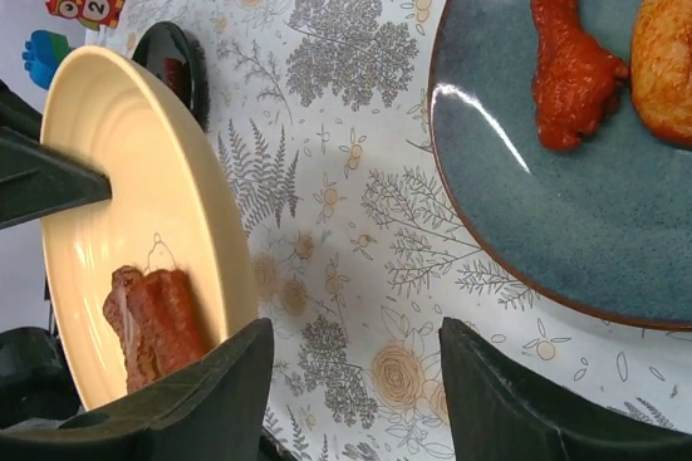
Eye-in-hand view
- Would moving the tan plate at (168, 215) left or right bring it to the horizontal centre of the image?
- right
- Determine if the tan plate at (168, 215) sits right or left of the blue speckled plate at (634, 230) in the picture.
- left
